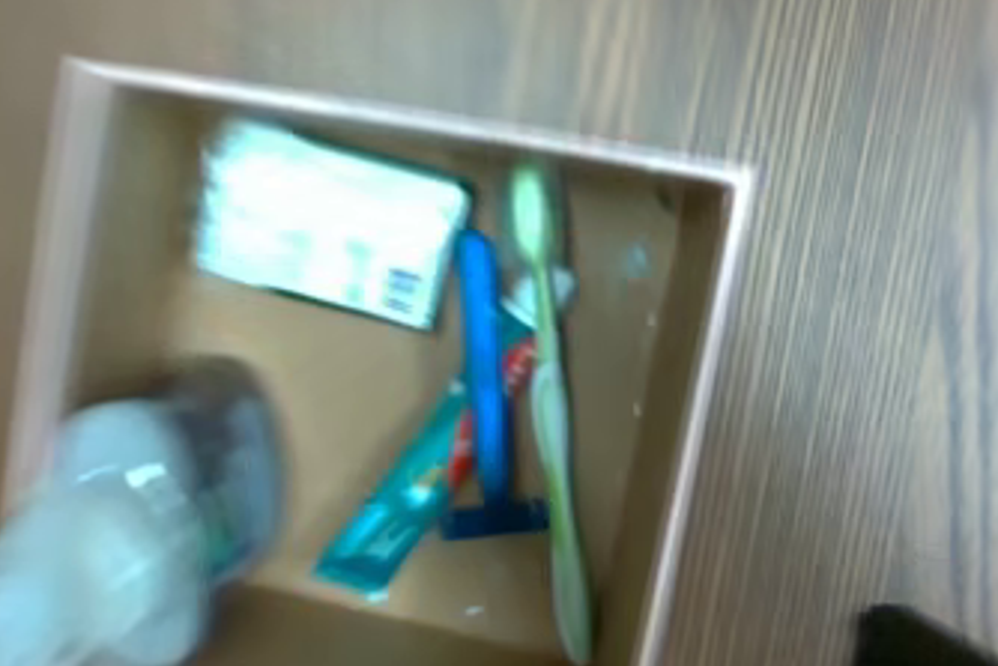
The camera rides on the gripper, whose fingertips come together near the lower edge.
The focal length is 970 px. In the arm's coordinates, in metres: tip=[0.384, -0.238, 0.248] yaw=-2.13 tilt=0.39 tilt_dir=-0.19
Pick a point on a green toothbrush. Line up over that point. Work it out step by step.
Green toothbrush: pixel (530, 195)
Going straight down, the gripper lands at: (498, 328)
Error right in the picture ≈ 0.010 m
Error up in the picture ≈ 0.046 m
Picture right, in the arm's axes = (cos(yaw), sin(yaw)) = (cos(-2.13), sin(-2.13)) = (-0.531, -0.848)
Picture up, in the arm's axes = (-sin(yaw), cos(yaw)) = (0.848, -0.531)
Move = error right * picture right + error up * picture up = 0.010 * (-0.531, -0.848) + 0.046 * (0.848, -0.531) = (0.034, -0.033) m
Target = tip + move = (0.384, -0.238) + (0.034, -0.033) = (0.418, -0.271) m
Length of the move = sqrt(0.034^2 + (-0.033)^2) = 0.047 m
Already lined up (within 0.02 m)? 0.047 >= 0.02, so no
